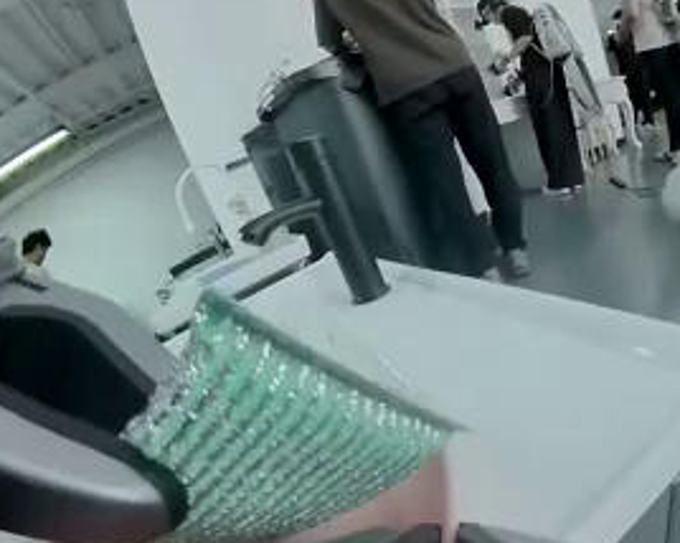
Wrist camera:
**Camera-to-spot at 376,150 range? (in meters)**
1.45 m

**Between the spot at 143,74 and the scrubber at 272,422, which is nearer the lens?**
The scrubber at 272,422

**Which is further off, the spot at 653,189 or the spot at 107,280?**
The spot at 107,280

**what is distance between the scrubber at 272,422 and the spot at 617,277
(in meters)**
1.45 m

